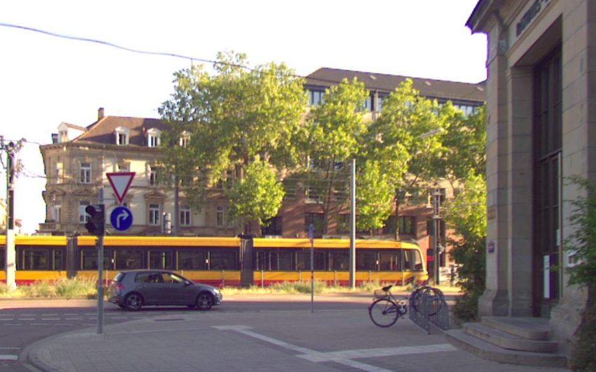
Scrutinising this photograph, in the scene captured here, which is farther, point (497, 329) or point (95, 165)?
point (95, 165)

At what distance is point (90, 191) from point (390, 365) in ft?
179

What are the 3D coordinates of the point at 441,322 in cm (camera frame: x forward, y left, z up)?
(1591, -338, -321)

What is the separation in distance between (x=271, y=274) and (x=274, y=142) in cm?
1790

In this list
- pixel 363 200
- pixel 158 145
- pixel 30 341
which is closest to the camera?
pixel 30 341

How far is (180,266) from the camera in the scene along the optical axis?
132 ft

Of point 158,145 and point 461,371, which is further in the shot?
point 158,145

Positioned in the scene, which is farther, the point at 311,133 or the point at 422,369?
the point at 311,133

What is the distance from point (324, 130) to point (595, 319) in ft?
165

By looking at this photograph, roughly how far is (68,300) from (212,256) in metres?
17.6

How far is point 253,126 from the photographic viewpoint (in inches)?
2106

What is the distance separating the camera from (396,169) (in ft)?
189

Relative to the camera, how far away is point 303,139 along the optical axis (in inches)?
2236

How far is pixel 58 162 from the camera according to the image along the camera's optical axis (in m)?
60.5

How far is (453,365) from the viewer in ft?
33.1

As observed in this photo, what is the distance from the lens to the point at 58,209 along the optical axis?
6000 centimetres

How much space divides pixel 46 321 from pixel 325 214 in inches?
1768

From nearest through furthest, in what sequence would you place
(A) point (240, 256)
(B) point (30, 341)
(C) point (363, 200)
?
(B) point (30, 341), (A) point (240, 256), (C) point (363, 200)

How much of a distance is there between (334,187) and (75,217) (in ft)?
81.8

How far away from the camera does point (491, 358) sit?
413 inches

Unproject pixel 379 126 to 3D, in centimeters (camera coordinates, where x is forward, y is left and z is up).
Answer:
(6403, -745, 538)

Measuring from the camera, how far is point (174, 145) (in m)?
66.1

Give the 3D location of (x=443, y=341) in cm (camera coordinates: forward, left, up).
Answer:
(1318, -284, -303)
